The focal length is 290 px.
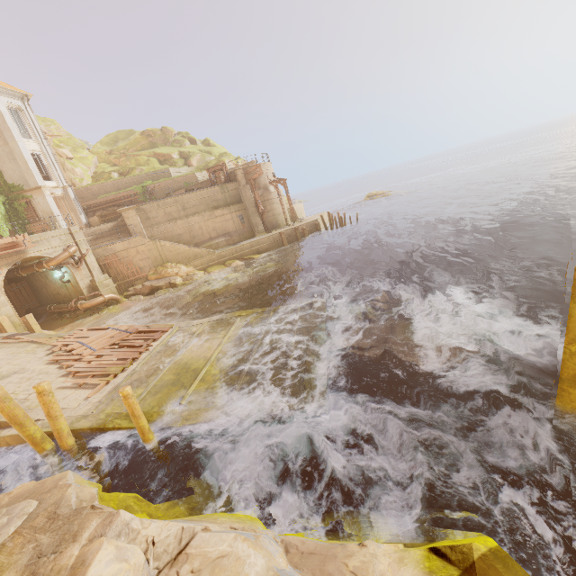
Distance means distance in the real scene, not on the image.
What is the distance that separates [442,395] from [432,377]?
0.53 m

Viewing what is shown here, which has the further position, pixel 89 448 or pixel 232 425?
pixel 89 448

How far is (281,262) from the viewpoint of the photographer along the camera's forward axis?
89.1 ft

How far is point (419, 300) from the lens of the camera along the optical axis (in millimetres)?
12469

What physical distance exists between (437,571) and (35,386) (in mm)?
8956

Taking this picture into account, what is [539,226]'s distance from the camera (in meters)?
17.1

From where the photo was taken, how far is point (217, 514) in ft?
15.8

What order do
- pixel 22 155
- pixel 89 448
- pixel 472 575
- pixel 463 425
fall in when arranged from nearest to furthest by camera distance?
pixel 472 575 < pixel 463 425 < pixel 89 448 < pixel 22 155

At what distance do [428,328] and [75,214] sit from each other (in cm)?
3465

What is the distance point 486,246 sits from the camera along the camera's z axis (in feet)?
53.9

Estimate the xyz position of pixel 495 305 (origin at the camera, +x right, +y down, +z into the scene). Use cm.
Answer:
(755, 64, 1048)

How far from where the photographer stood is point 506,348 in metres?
7.69

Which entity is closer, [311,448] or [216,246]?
[311,448]

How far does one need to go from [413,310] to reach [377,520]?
7.33 meters

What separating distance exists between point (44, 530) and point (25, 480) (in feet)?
20.7

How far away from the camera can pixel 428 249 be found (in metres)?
18.7

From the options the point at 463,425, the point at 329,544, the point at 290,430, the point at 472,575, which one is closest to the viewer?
the point at 472,575

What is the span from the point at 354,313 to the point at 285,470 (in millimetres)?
6492

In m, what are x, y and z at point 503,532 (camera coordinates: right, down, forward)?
(3.36, 3.80, 4.48)

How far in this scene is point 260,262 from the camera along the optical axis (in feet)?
92.1

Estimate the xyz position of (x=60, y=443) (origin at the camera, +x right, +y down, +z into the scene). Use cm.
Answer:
(-608, 415, 771)

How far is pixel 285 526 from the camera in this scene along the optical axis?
4.95 meters

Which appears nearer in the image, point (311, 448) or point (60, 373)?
point (311, 448)
